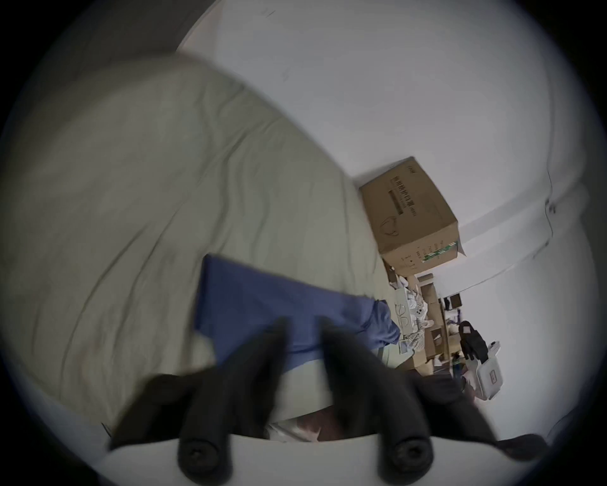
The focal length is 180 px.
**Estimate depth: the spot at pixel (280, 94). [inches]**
28.8 in

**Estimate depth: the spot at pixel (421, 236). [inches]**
33.3 in

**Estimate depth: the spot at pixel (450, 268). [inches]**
90.9 in

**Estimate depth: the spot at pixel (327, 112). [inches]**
32.7 in

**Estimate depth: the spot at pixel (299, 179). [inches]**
21.1 in

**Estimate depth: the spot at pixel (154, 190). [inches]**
7.5 in

